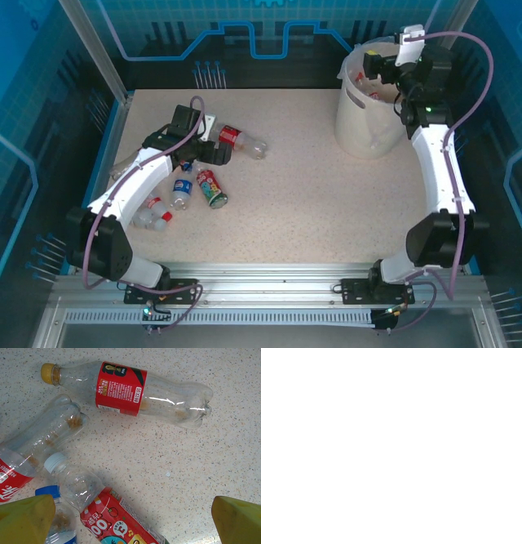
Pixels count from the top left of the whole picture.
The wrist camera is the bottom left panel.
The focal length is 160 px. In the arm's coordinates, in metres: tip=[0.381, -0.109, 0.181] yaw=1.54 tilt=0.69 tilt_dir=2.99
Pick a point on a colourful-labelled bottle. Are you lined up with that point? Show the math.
Colourful-labelled bottle: pixel (110, 520)
Where the gripper would land, going straight down: (123, 488)
Error right in the picture ~ -0.017 m
Error up in the picture ~ -0.035 m
Picture right, in the arm's axes = (cos(yaw), sin(yaw)) = (cos(1.54), sin(1.54)) = (0.031, 1.000)
Picture up, in the arm's axes = (-sin(yaw), cos(yaw)) = (-1.000, 0.031)
Move = error right * picture right + error up * picture up = -0.017 * (0.031, 1.000) + (-0.035) * (-1.000, 0.031) = (0.034, -0.018) m
Goal = tip + move = (0.381, -0.109) + (0.034, -0.018) = (0.415, -0.127) m
Length of the move = sqrt(0.034**2 + (-0.018)**2) = 0.038 m
Lined up (within 0.02 m)? 0.038 >= 0.02, so no
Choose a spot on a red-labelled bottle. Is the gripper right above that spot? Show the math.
Red-labelled bottle: pixel (134, 391)
Where the gripper would land, going straight down: (123, 488)
Error right in the picture ~ 0.011 m
Error up in the picture ~ 0.130 m
Picture right, in the arm's axes = (cos(yaw), sin(yaw)) = (cos(1.54), sin(1.54)) = (0.031, 1.000)
Picture up, in the arm's axes = (-sin(yaw), cos(yaw)) = (-1.000, 0.031)
Move = error right * picture right + error up * picture up = 0.011 * (0.031, 1.000) + 0.130 * (-1.000, 0.031) = (-0.130, 0.015) m
Goal = tip + move = (0.381, -0.109) + (-0.130, 0.015) = (0.251, -0.094) m
Length of the move = sqrt((-0.130)**2 + 0.015**2) = 0.131 m
Lined up (within 0.02 m)? 0.131 >= 0.02, so no
